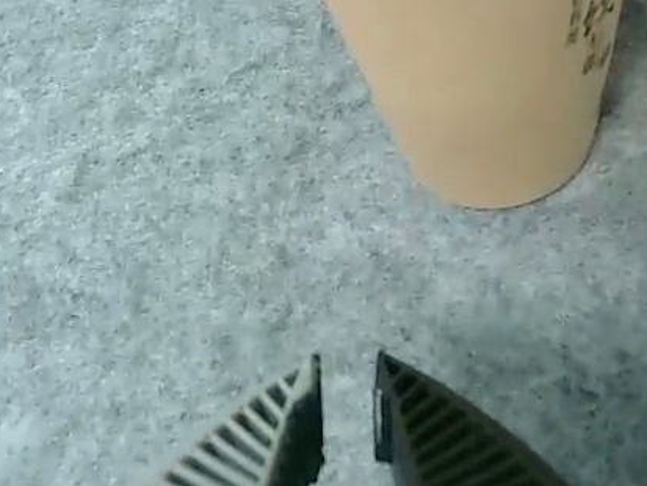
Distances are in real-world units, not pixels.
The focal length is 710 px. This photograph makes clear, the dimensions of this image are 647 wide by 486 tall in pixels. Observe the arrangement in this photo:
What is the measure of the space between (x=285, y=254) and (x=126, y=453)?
0.208ft

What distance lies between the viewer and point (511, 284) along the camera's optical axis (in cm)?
17.0

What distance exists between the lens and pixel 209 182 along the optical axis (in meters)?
0.204

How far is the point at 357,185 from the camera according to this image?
0.627ft

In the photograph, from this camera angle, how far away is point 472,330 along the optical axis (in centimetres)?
16.9

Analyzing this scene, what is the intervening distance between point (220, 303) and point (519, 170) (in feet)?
0.277

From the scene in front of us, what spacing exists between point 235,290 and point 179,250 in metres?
0.021

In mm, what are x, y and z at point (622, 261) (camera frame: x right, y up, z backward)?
(71, -4, -164)

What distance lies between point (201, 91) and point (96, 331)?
0.076 meters

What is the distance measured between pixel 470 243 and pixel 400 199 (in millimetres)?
23

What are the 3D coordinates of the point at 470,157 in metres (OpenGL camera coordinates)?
(0.032, 0.019, -0.153)

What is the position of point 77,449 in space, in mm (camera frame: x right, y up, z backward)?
(-62, -52, -187)

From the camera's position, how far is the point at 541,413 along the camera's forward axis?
0.159 meters

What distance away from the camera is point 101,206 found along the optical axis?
0.211 metres

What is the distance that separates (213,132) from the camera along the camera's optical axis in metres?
0.210

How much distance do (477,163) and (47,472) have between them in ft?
0.432

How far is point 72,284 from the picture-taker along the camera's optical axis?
0.204m

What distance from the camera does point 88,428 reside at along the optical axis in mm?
188
